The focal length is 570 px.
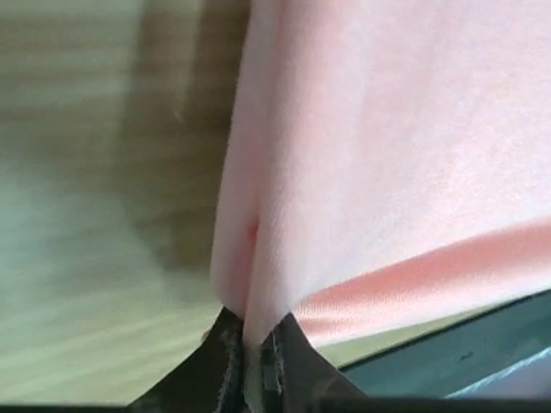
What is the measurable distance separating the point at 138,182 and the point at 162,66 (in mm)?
28

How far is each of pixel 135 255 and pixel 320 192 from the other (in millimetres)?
48

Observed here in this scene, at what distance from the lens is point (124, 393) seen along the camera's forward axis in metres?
0.18

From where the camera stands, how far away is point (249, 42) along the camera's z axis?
110 mm

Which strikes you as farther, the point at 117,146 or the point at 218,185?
the point at 218,185

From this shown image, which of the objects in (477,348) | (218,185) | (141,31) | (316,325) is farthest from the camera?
(477,348)

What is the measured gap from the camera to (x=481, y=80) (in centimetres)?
14.3

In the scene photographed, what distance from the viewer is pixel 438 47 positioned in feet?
0.43

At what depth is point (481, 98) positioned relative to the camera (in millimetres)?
147

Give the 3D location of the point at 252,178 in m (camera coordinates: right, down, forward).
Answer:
(-0.005, -0.006, 0.125)

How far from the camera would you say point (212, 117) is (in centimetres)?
12.0

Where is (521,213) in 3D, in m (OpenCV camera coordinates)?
(0.082, 0.002, 0.192)

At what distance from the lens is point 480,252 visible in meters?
0.19

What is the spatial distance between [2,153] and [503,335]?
331mm

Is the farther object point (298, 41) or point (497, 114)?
point (497, 114)

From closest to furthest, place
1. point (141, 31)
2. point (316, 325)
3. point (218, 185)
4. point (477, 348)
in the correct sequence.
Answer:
point (141, 31), point (218, 185), point (316, 325), point (477, 348)

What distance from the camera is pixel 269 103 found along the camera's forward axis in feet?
0.38

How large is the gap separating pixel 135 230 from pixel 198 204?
0.02 metres

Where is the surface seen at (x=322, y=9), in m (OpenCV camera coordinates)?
(0.008, -0.036, 0.106)

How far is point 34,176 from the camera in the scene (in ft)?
0.36

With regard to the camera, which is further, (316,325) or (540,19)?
(316,325)

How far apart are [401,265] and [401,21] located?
7.8 centimetres

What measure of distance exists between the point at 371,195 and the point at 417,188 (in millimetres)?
17
